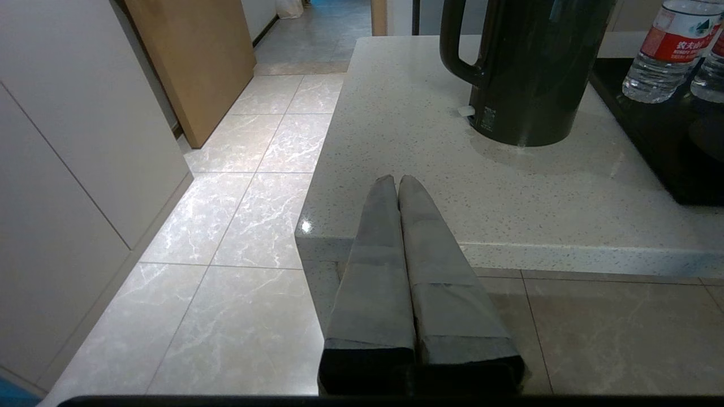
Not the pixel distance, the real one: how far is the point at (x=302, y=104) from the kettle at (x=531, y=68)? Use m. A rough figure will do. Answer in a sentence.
The point at (x=302, y=104) and the kettle at (x=531, y=68) are 1.70 m apart.

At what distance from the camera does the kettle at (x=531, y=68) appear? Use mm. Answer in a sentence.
The kettle at (x=531, y=68) has a depth from the camera of 341 mm.

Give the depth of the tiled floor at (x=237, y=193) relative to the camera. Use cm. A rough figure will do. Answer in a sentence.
The tiled floor at (x=237, y=193) is at a depth of 147 cm.

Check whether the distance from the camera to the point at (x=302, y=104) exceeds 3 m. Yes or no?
No

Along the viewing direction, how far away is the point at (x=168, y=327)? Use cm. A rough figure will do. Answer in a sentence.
The camera is separated from the point at (x=168, y=327) by 108 cm.

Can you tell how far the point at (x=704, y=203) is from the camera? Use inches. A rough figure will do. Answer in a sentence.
The point at (x=704, y=203) sits 12 in from the camera.

